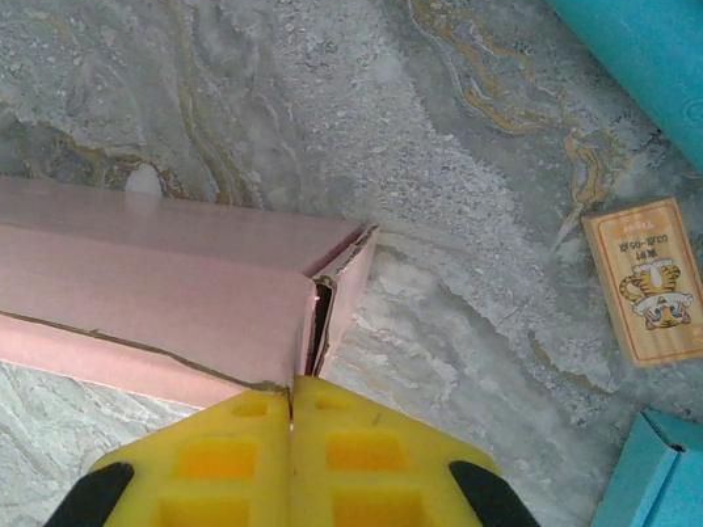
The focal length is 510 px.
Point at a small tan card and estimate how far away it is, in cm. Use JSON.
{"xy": [643, 254], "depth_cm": 18.9}
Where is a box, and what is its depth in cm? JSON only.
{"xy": [655, 484], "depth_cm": 18.0}
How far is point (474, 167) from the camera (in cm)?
21.5
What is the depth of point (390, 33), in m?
0.22
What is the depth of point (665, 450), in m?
0.18
